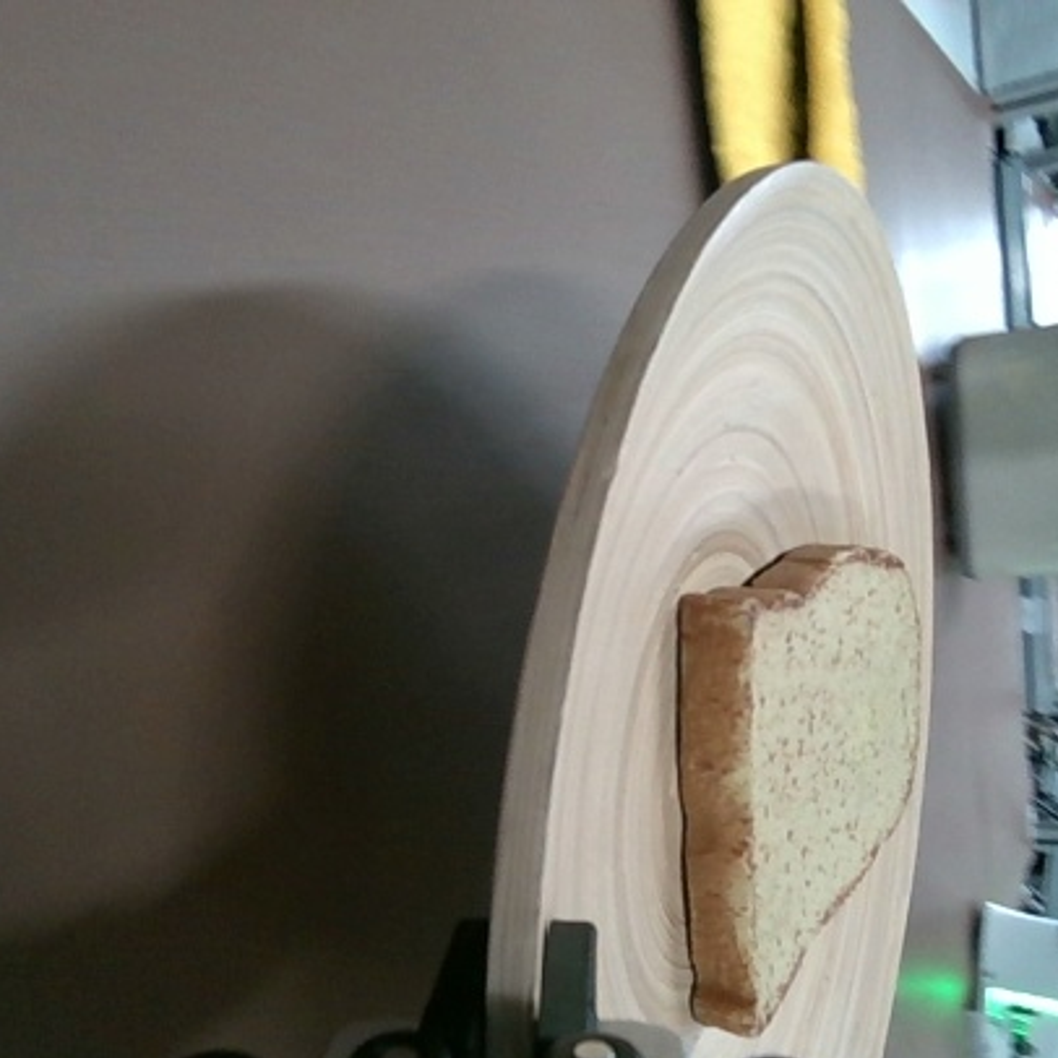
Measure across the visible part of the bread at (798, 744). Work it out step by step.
Real span: about 10.8 cm
Opposite edges: (798, 548), (798, 970)
Apparent span = 970 - 548 = 422 px
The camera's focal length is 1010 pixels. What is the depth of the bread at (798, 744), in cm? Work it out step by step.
Distance = focal length * real span / apparent span = 1010 * 10.8 / 422 = 25.8 cm
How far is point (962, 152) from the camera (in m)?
1.240
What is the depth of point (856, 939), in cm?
31.8
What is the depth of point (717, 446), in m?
0.230
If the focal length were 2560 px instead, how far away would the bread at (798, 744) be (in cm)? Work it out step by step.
Distance = focal length * real span / apparent span = 2560 * 10.8 / 422 = 65.5 cm
